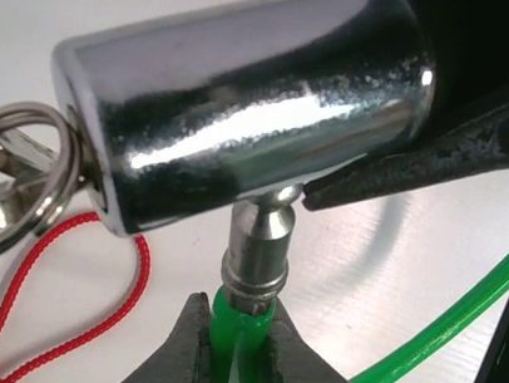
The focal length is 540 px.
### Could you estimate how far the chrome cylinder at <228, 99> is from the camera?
Roughly 5.6 cm from the viewpoint.

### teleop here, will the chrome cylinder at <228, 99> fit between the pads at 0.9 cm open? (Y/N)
N.

